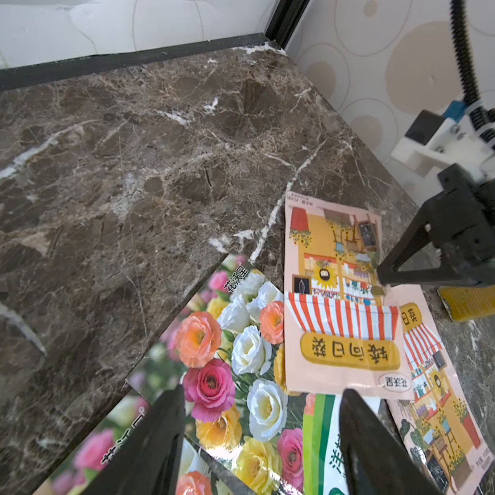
Q: How far away is the pinched shop packet at (x=338, y=308) from the hand's fingertips?
A: 13.9 inches
B: 1.6 inches
C: 6.8 inches
D: 3.3 inches
A: C
